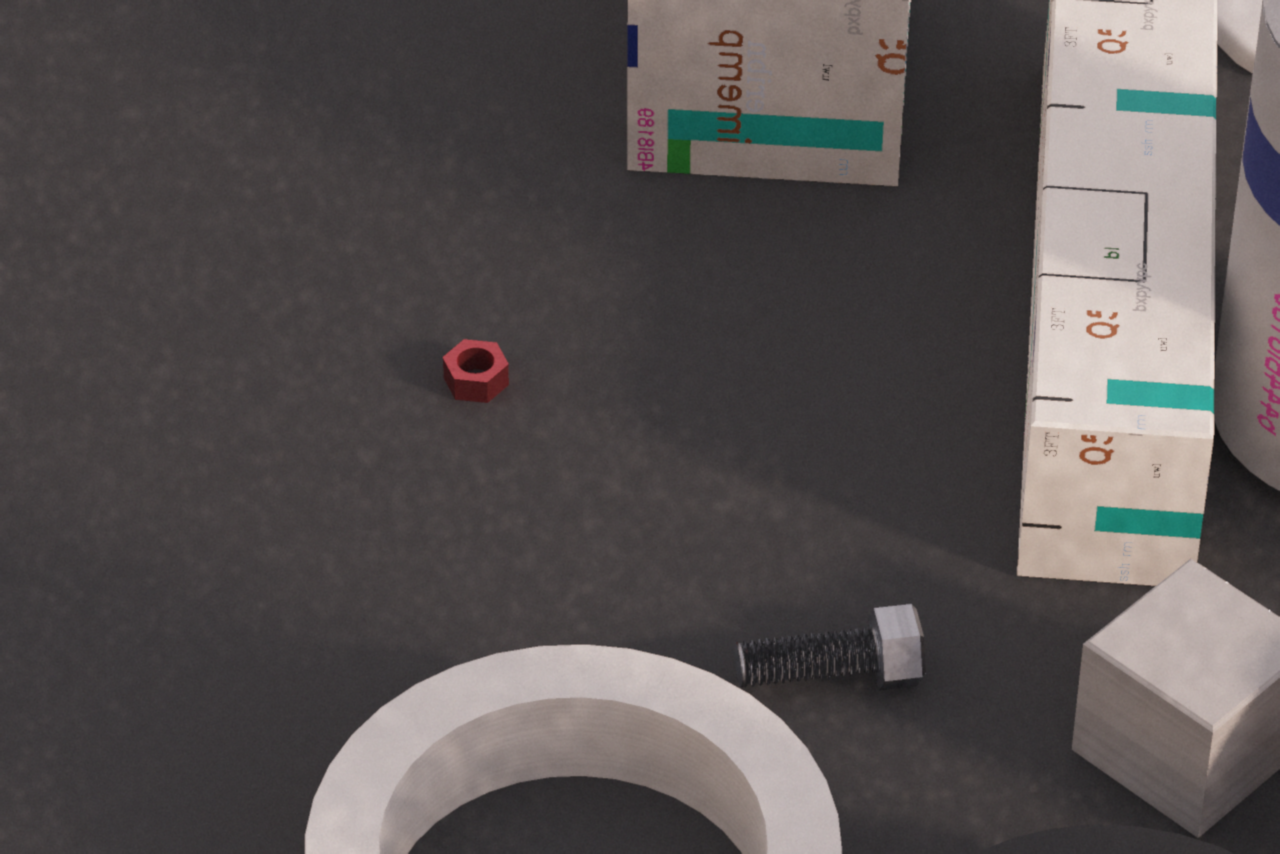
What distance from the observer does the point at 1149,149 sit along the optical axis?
983 millimetres

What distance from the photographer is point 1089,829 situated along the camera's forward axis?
0.87m

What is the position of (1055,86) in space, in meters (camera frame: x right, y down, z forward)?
(0.093, -0.076, 0.998)

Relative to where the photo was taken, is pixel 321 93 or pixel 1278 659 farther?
pixel 321 93

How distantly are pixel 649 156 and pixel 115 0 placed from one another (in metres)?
0.15

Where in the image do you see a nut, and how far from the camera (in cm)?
[475, 360], 99.7 cm

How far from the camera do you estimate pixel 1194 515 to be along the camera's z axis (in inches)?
36.83

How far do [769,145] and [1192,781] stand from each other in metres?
0.21

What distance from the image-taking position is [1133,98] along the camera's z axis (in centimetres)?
99.5

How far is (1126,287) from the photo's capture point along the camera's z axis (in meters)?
0.95

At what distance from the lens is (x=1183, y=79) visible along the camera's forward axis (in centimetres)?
100.0

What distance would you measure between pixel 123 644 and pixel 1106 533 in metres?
0.21

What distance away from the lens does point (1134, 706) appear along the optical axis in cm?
89.4

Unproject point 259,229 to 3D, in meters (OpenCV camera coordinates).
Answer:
(-0.088, -0.046, 1.032)

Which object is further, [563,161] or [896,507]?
[563,161]

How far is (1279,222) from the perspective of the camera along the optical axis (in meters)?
0.92

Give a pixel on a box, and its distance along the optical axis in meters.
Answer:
(1122, 293), 0.950 meters

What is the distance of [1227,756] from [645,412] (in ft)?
0.55
